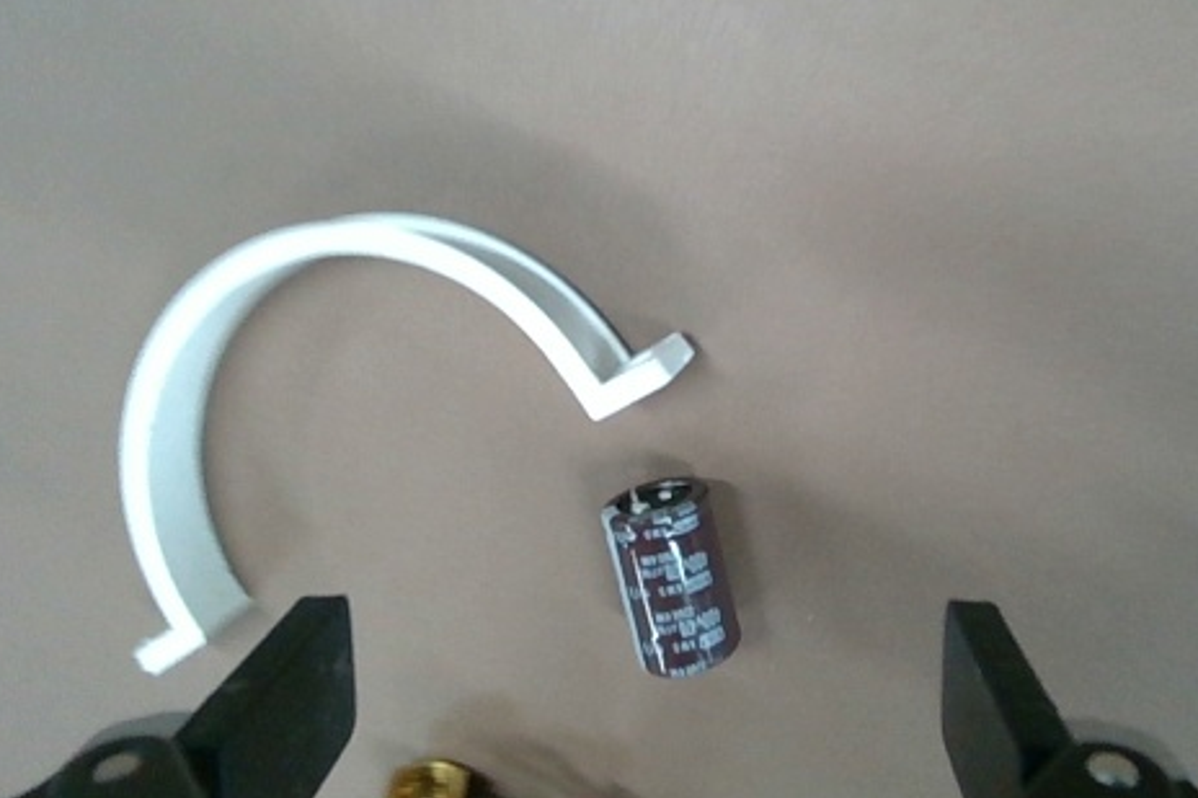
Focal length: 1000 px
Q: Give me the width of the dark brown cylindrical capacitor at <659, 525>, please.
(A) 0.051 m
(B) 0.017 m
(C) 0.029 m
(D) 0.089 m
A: C
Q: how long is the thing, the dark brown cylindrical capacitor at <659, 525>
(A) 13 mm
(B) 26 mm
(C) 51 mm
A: C
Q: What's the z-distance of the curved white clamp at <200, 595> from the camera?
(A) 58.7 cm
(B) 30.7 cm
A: B
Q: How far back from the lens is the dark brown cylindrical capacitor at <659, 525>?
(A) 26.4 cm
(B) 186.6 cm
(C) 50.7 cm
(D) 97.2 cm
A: A
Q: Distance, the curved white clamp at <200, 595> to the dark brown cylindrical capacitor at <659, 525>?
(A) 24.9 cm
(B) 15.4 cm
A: B
